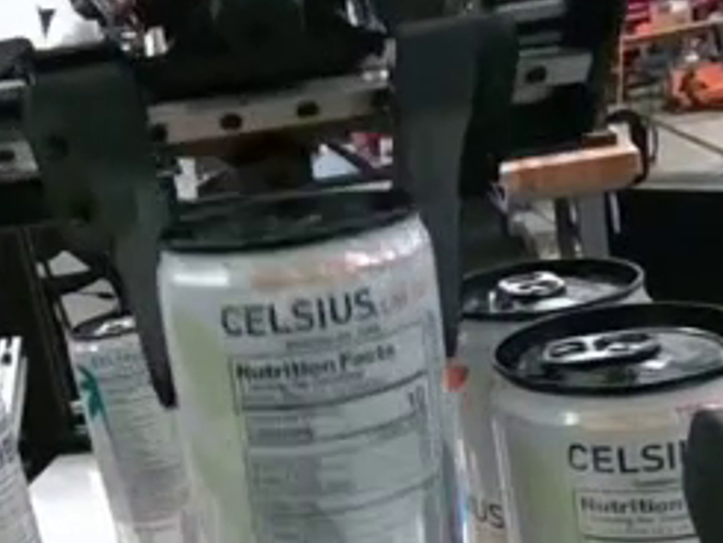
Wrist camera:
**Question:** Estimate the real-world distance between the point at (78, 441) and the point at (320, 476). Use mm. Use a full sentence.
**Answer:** The actual distance between the point at (78, 441) and the point at (320, 476) is close to 655 mm.

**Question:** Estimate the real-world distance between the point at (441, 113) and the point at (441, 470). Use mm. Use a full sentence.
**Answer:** The actual distance between the point at (441, 113) and the point at (441, 470) is close to 84 mm.

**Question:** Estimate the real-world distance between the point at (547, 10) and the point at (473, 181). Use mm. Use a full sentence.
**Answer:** The actual distance between the point at (547, 10) and the point at (473, 181) is close to 47 mm.

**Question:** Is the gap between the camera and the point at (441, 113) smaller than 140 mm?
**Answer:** Nope

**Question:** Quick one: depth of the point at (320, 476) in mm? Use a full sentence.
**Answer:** The point at (320, 476) is at a depth of 174 mm.

